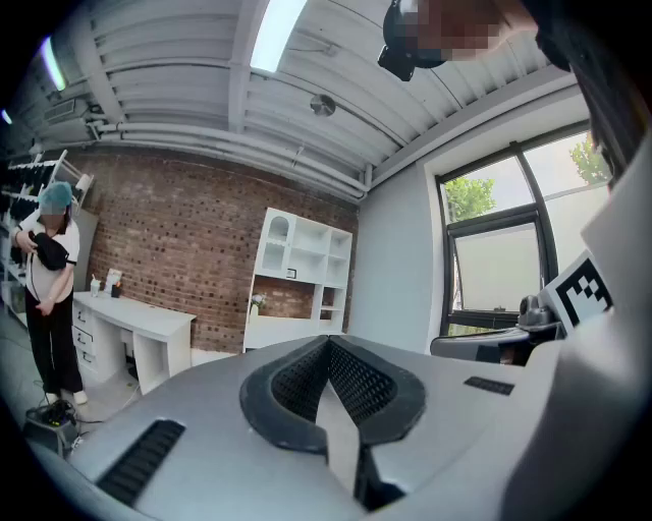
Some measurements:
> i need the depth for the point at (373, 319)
5.4 feet
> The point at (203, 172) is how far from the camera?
4.3 feet
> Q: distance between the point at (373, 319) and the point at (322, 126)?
7.3 feet
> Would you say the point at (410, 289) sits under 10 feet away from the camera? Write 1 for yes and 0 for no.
1
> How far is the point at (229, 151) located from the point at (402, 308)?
8.1 feet
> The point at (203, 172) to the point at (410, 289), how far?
8.3 feet
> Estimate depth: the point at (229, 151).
4.3 feet
